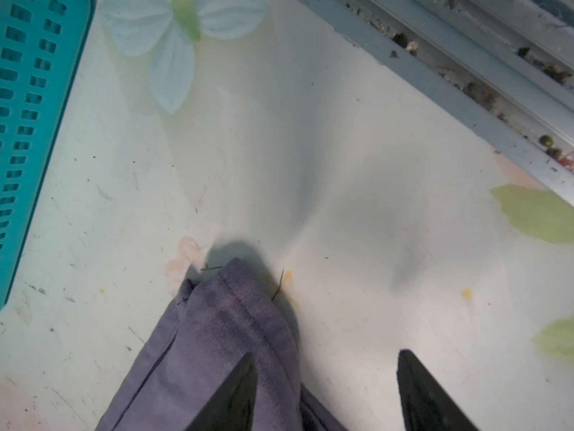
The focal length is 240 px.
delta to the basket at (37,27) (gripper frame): 15.8 cm left, then 11.8 cm up, then 10.8 cm forward
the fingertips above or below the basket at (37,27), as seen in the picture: below
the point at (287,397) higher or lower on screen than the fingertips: lower
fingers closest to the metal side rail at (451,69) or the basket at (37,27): the metal side rail
